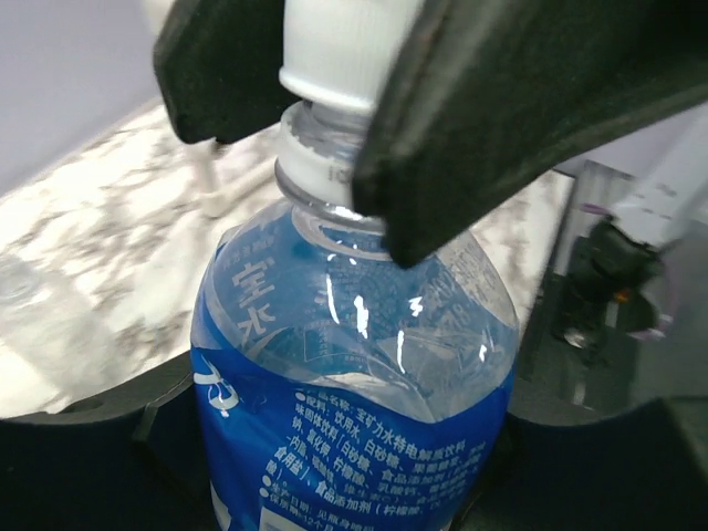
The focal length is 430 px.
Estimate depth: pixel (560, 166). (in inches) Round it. Looks like 32 inches.
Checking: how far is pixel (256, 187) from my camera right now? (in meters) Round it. It's 0.67 meters away.
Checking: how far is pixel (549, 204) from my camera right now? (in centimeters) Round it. That's 72 centimeters.
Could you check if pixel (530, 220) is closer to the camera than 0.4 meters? no
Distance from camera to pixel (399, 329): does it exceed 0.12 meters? no
